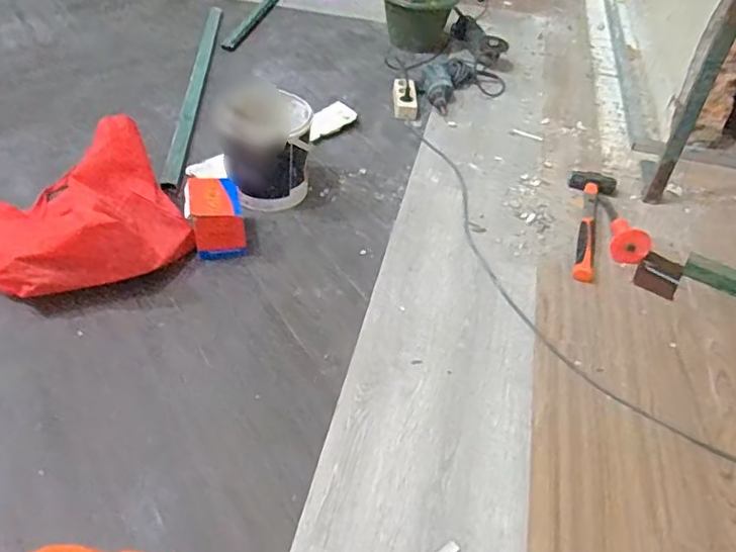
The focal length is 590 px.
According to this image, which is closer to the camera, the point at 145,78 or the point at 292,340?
the point at 292,340

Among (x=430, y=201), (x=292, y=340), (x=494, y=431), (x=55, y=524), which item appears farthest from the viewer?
(x=430, y=201)

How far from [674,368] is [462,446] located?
0.418 meters

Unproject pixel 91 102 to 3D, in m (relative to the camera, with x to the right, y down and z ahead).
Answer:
(-0.722, -0.453, 1.528)

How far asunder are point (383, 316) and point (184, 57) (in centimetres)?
115.5

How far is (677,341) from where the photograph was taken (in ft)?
3.465

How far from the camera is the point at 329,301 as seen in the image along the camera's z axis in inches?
42.43

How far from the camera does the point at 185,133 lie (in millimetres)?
1404

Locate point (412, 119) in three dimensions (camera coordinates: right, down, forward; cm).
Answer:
(11.8, -40.8, 153.0)

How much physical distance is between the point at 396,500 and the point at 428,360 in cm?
25.4

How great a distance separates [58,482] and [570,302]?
0.902m

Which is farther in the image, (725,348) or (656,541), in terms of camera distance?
(725,348)

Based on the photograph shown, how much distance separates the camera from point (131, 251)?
1001 millimetres

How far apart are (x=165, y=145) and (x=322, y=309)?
0.592 meters

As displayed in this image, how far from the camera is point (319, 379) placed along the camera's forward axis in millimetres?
956

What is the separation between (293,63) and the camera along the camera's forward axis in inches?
68.39

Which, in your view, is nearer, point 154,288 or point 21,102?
point 154,288

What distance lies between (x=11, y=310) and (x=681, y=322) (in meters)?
1.199

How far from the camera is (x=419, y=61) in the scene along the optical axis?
1713mm

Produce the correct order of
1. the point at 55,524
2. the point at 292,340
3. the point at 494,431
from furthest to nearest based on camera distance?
the point at 292,340 → the point at 494,431 → the point at 55,524

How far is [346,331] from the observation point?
102.8 cm

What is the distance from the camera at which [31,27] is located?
5.770ft

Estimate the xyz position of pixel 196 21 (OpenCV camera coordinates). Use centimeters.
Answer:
(-54.6, -81.0, 186.5)
